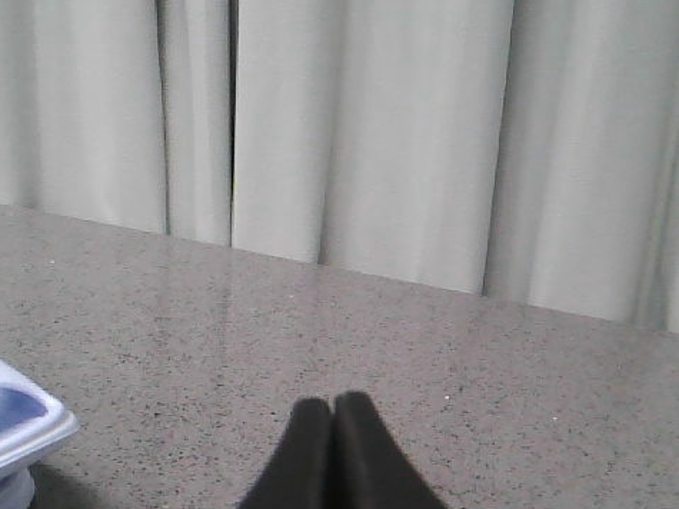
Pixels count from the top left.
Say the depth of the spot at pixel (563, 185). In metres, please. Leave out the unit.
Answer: 0.640
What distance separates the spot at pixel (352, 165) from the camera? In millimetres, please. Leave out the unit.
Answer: 712
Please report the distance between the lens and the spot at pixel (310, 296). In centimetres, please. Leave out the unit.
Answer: 64.6
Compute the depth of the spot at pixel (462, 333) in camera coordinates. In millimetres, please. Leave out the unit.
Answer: 602
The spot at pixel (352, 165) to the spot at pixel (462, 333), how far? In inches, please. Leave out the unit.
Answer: 8.4
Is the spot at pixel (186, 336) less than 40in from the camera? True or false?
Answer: True
